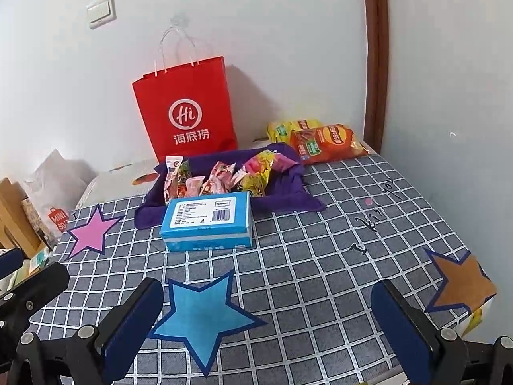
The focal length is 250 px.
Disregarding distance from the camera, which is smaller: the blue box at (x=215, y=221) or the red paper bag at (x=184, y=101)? the blue box
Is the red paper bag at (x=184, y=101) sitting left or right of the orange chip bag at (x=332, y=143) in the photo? left
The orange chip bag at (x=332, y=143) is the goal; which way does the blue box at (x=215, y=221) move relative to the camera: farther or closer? farther
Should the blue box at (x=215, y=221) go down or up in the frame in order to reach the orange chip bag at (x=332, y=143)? up
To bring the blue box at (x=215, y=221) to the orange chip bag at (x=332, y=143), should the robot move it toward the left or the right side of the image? right
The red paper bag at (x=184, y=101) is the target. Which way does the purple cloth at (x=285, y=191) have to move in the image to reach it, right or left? left
